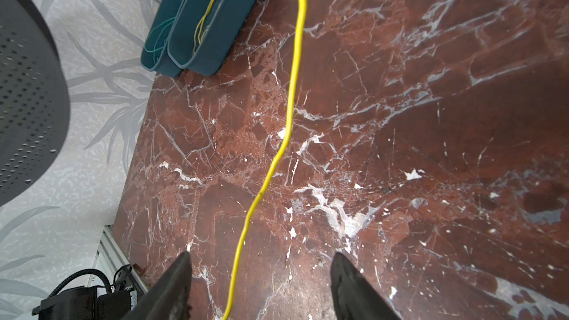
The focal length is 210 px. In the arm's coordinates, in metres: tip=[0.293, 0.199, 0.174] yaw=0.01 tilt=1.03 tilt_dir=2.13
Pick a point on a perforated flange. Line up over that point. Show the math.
Perforated flange: at (16, 103)
Spot straight below the gripper: (365, 238)
Offset right in the image ≈ -0.130 m
Offset up in the image ≈ 0.084 m
Image right, in the arm's axes = (cos(yaw), sin(yaw)) = (cos(0.01), sin(0.01)) = (1.000, 0.010)
Image up, in the arm's axes = (-sin(yaw), cos(yaw)) = (-0.010, 1.000)
Move = offset right * image right + offset up * image up = -0.130 * (1.000, 0.010) + 0.084 * (-0.010, 1.000) = (-0.131, 0.083) m
Goal = tip + move = (0.293, 0.199) + (-0.131, 0.083) = (0.162, 0.282) m
Distance to move = sqrt((-0.131)^2 + 0.083^2) = 0.155 m
Lined up to begin with (within 0.02 m)? 0.155 >= 0.02, so no
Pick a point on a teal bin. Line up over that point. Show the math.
Teal bin: at (235, 1)
Spot straight below the gripper: (365, 238)
Offset right in the image ≈ -0.145 m
Offset up in the image ≈ 0.367 m
Image right, in the arm's axes = (cos(yaw), sin(yaw)) = (cos(0.01), sin(0.01)) = (1.000, 0.010)
Image up, in the arm's axes = (-sin(yaw), cos(yaw)) = (-0.010, 1.000)
Move = offset right * image right + offset up * image up = -0.145 * (1.000, 0.010) + 0.367 * (-0.010, 1.000) = (-0.149, 0.366) m
Goal = tip + move = (0.293, 0.199) + (-0.149, 0.366) = (0.144, 0.565) m
Distance to move = sqrt((-0.149)^2 + 0.366^2) = 0.395 m
Lined up to begin with (within 0.02 m)? 0.395 >= 0.02, so no
